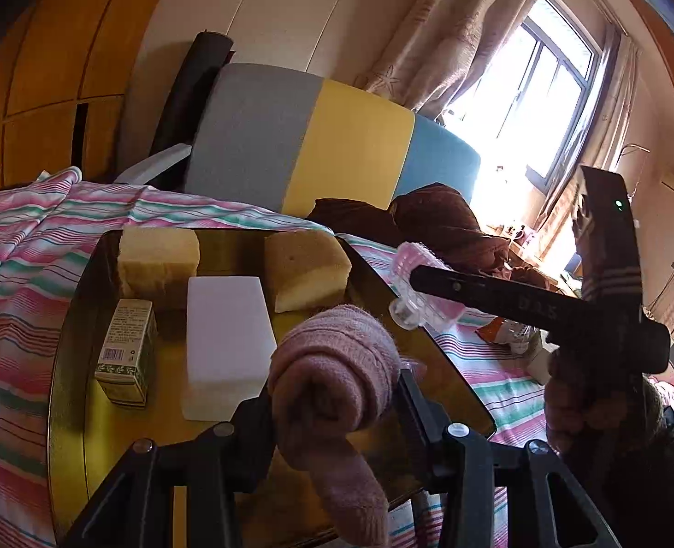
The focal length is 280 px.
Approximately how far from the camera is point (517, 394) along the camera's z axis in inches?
11.69

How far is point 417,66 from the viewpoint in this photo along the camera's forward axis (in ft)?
3.054

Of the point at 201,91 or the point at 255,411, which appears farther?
the point at 201,91

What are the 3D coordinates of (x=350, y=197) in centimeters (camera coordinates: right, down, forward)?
(4.9, -27.8, 100.5)

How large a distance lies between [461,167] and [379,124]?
405mm

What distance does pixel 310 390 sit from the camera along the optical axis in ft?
0.287

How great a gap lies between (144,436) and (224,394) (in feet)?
0.224

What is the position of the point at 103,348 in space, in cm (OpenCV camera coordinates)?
(-15.0, 4.3, 13.1)

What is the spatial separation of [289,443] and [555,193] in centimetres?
202.1

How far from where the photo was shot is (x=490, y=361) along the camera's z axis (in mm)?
342

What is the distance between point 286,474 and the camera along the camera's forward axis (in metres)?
0.145

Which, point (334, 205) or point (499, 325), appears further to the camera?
point (334, 205)

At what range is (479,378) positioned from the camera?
29.7cm

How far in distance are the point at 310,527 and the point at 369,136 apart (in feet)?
3.462

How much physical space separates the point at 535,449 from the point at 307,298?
0.729 ft

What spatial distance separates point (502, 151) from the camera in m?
1.354

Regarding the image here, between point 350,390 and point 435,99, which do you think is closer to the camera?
point 350,390

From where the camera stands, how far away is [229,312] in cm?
18.5

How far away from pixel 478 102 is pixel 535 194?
0.690 metres

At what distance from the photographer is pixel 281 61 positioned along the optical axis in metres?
0.942

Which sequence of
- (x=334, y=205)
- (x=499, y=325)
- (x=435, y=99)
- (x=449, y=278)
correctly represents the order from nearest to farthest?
(x=449, y=278)
(x=499, y=325)
(x=334, y=205)
(x=435, y=99)

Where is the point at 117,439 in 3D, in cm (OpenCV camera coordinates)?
(-14.0, 9.9, 11.5)

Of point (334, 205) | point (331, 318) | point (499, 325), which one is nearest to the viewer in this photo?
point (331, 318)
